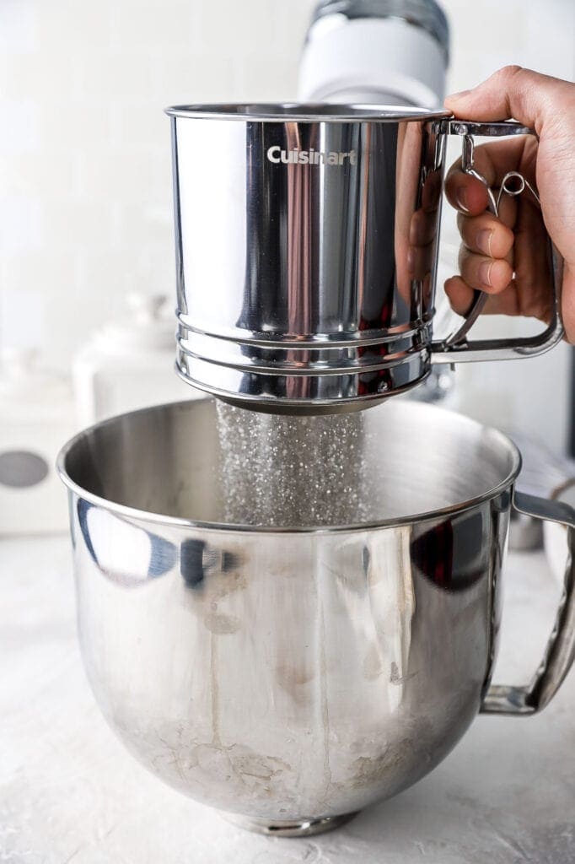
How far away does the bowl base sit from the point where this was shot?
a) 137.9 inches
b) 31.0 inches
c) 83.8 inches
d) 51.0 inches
b

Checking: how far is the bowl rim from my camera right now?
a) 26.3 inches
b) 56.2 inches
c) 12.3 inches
a

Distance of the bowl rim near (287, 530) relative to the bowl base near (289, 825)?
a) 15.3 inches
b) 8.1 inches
b

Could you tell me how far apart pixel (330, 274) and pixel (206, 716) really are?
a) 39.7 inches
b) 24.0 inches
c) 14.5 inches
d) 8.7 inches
d

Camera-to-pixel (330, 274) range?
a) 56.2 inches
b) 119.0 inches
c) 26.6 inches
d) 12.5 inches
c

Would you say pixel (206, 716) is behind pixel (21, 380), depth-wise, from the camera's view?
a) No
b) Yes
a

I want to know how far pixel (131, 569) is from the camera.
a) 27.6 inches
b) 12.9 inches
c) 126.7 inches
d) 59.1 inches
a

